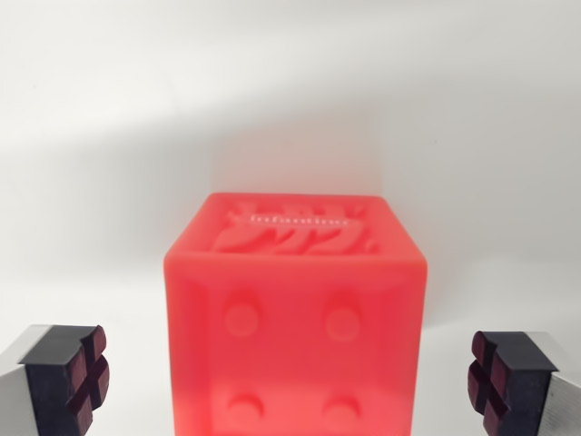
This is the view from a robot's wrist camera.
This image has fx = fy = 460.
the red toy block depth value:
9.8 cm
